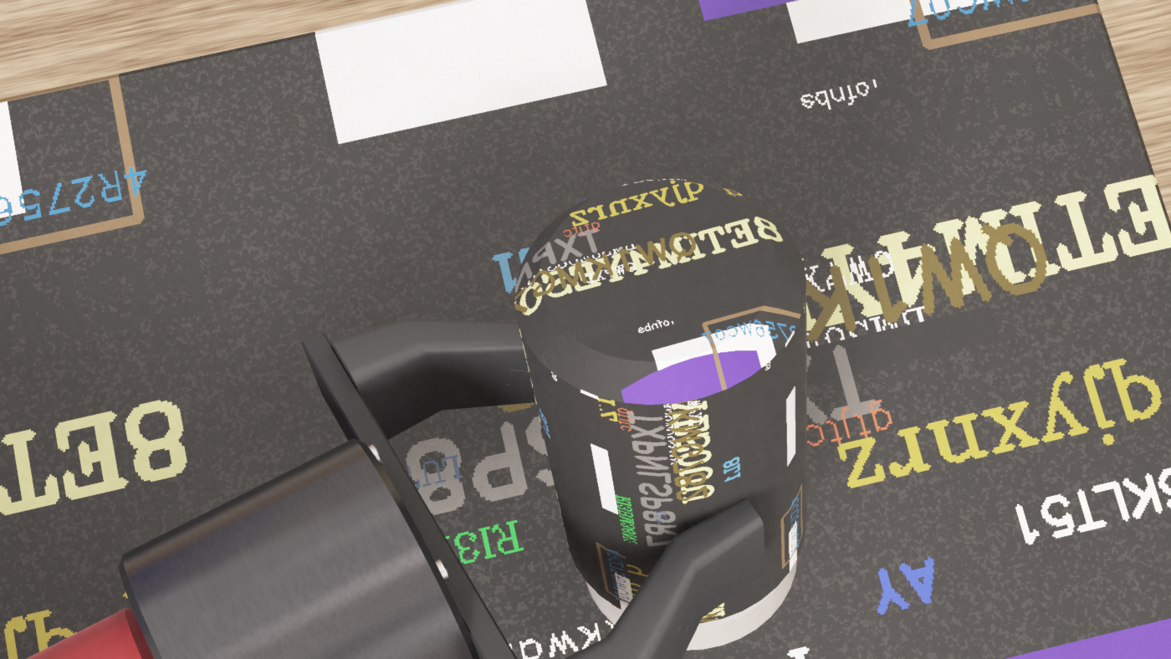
From where this photo was taken, how far away is the jar @ (x=670, y=382)?

319mm.

Who is nearer to the camera, the spot at pixel (x=608, y=600) or the spot at pixel (x=984, y=426)?

The spot at pixel (x=608, y=600).

Tell me how far into the scene the spot at pixel (x=1092, y=221) sits, measured from the camera.

504mm.

Work out which of the spot at pixel (x=508, y=208) and the spot at pixel (x=339, y=620) is closer to the camera.

The spot at pixel (x=339, y=620).

